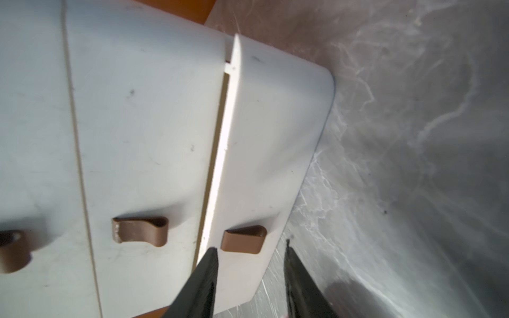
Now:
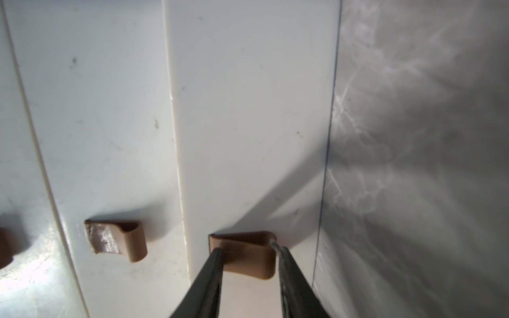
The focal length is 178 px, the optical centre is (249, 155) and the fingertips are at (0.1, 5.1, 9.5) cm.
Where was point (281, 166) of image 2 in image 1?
[276, 186]
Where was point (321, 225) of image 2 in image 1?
[289, 218]
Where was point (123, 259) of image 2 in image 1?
[141, 244]
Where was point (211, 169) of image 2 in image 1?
[237, 189]
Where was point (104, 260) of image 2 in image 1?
[122, 247]
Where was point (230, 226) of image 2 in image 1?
[239, 224]
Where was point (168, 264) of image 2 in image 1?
[176, 244]
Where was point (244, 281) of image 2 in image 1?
[241, 256]
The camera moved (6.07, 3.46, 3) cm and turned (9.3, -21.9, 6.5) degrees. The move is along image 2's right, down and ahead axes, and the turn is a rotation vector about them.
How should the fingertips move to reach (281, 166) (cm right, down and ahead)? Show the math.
Same point in image 1: (276, 186)
Lens distortion: small
Without the rotation = (276, 186) rotated by (-9.3, 21.9, -6.5) degrees = (363, 216)
Shift in x = 363 - 281 = 82 px
Pixels from centre = 363 - 249 = 114 px
Depth = (focal length · move right - pixels from centre · move ahead) / shift = (178 · 6.07 - 114 · 3) / 82 = (1080.46 - 342) / 82 = 738.46 / 82 = 9.0 cm
Right of the camera = (x - centre x) · depth / focal length = (281 - 249) · 9.0 / 178 = 1.6 cm
Down from the camera = (y - centre y) · depth / focal length = (166 - 155) · 9.0 / 178 = 0.6 cm
Offset = (right, down, depth) - fingertips = (1.6, 0.6, 9.0) - (0.1, 5.1, 9.5) = (1.5, -4.5, -0.5) cm
Is that point where the fingertips would close? no
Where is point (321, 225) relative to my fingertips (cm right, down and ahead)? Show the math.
Same point in image 1: (289, 218)
Lens distortion: small
Without the rotation = (289, 218) rotated by (-9.3, 21.9, -6.5) degrees = (391, 259)
Shift in x = 391 - 321 = 70 px
Pixels from centre = 391 - 249 = 142 px
Depth = (focal length · move right - pixels from centre · move ahead) / shift = (178 · 6.07 - 142 · 3) / 70 = (1080.46 - 426) / 70 = 654.46 / 70 = 9.3 cm
Right of the camera ≈ 3.8 cm
Down from the camera ≈ 3.4 cm
Offset = (right, down, depth) - fingertips = (3.8, 3.4, 9.3) - (0.1, 5.1, 9.5) = (3.7, -1.7, -0.2) cm
Is that point where the fingertips would close? maybe
